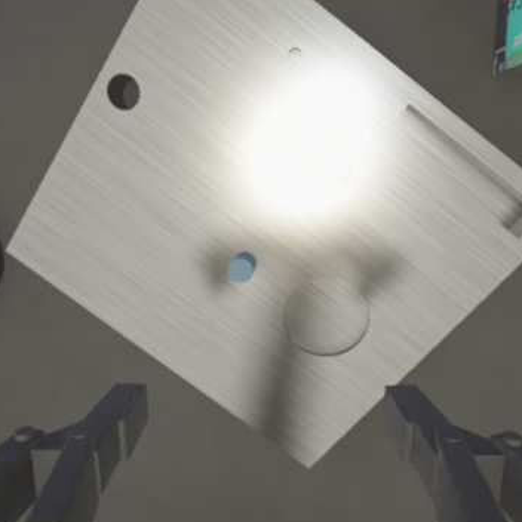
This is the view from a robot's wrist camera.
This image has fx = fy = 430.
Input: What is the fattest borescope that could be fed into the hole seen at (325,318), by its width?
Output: 4 cm
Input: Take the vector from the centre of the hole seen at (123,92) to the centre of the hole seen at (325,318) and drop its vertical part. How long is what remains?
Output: 13 cm
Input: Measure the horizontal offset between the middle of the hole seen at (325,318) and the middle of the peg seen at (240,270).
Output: 4 cm
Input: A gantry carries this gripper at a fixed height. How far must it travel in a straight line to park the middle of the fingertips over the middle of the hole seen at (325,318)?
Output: 2 cm
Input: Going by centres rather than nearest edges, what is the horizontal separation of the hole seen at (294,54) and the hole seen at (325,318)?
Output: 11 cm
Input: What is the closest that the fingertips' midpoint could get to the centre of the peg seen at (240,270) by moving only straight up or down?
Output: 4 cm
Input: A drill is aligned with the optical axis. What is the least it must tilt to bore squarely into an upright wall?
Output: 73 deg
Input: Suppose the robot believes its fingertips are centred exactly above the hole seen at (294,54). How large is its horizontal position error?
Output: 12 cm
